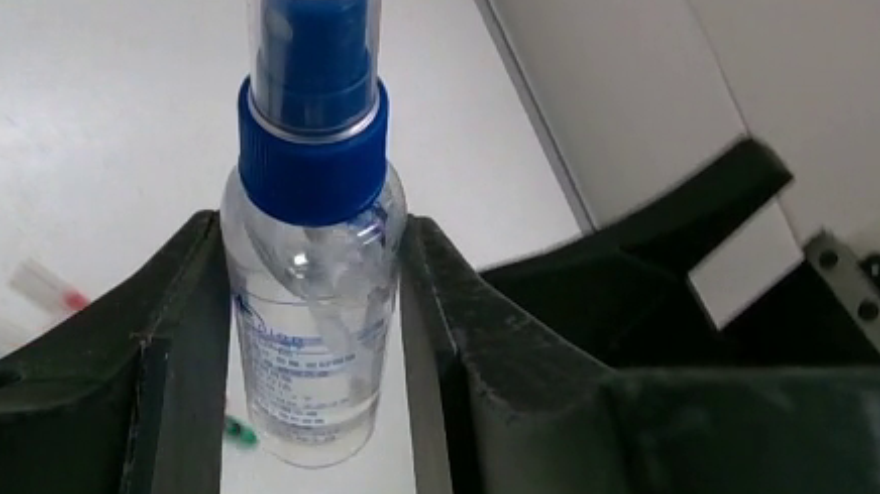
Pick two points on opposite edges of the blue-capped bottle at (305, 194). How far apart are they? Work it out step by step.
True size ≈ 3.1 cm
Edge pixels: (225, 194), (402, 194)
Size in pixels = 402 − 225 = 177 px
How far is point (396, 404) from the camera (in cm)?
54.7
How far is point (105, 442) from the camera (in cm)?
6.9
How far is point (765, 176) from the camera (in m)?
0.235
